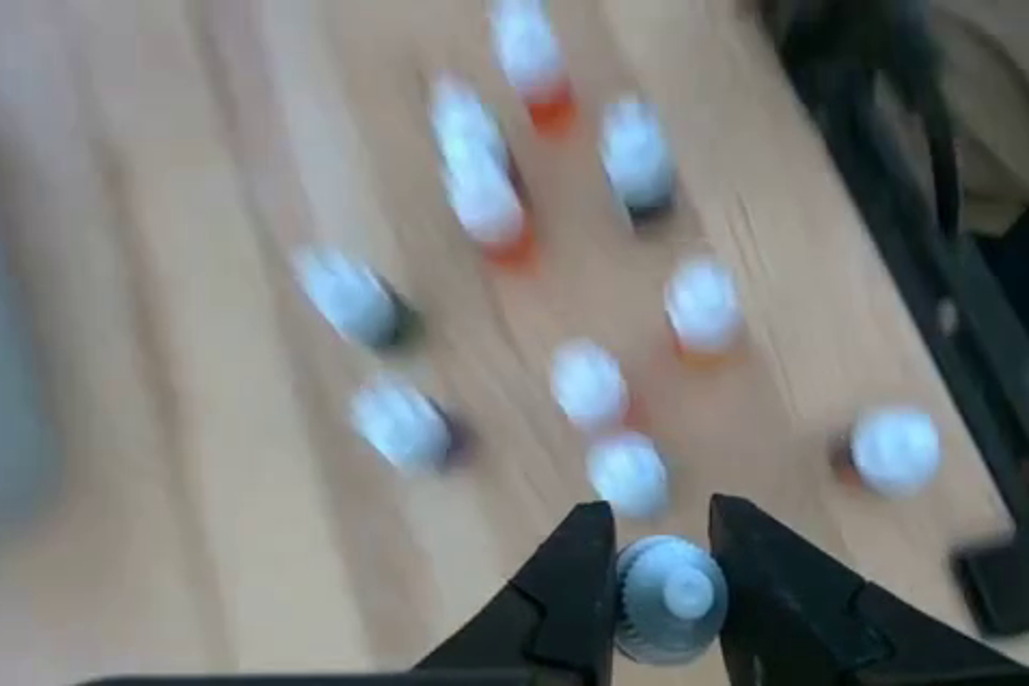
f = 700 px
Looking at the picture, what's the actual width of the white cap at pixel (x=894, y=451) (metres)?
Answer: 0.019 metres
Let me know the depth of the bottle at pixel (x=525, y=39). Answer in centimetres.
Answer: 18.4 centimetres
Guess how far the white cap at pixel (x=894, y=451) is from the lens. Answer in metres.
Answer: 0.154 metres
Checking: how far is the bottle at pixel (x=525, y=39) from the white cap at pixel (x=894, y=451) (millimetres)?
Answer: 139 millimetres
